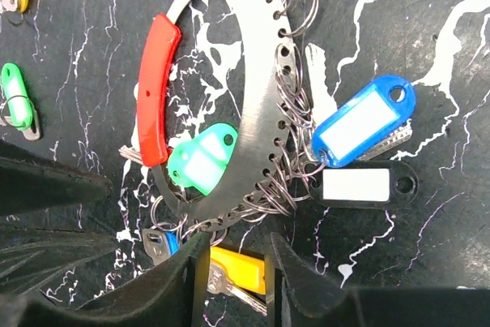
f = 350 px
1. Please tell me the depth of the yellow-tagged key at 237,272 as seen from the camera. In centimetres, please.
I'd say 20.0cm.
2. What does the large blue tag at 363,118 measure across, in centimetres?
I'd estimate 2.2cm.
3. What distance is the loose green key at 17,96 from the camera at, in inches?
Roughly 9.6in from the viewpoint.
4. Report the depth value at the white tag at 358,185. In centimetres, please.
Looks like 15.9cm.
